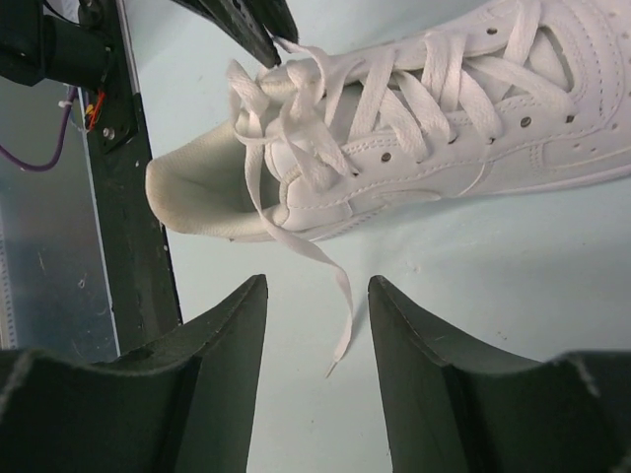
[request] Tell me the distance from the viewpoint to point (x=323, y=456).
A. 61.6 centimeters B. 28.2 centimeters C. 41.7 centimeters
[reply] B
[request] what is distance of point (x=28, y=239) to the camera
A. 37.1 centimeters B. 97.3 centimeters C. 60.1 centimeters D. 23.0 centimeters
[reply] C
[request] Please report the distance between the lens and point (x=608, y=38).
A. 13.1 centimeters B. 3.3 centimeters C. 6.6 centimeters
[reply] A
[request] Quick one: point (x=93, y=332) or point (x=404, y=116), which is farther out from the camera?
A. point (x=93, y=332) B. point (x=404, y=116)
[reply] A
